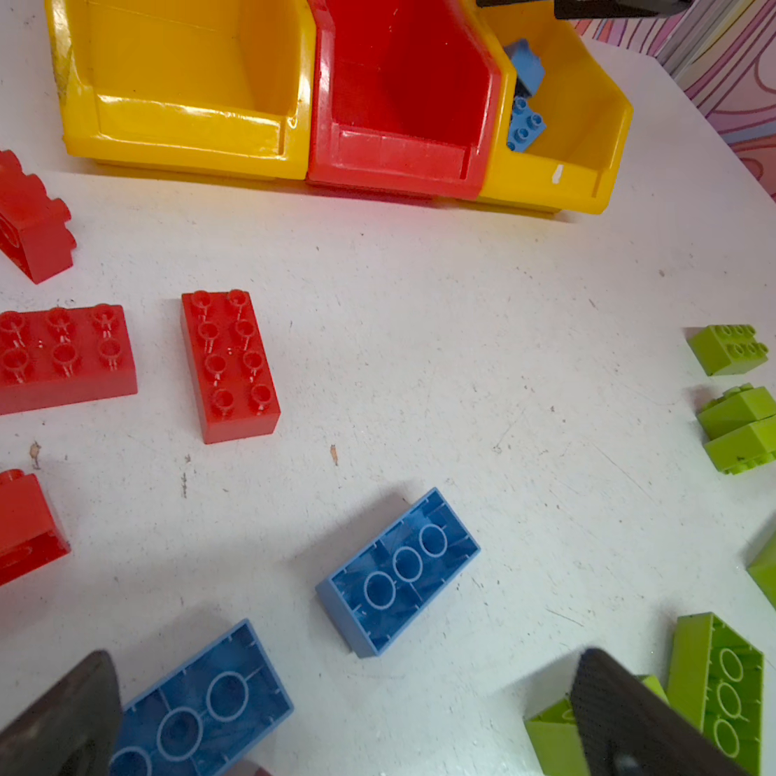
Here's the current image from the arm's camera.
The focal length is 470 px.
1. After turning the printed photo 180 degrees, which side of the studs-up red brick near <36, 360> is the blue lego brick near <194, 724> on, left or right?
left
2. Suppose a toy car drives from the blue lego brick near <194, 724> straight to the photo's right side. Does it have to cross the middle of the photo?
yes
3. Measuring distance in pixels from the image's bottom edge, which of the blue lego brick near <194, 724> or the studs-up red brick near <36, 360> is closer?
the blue lego brick
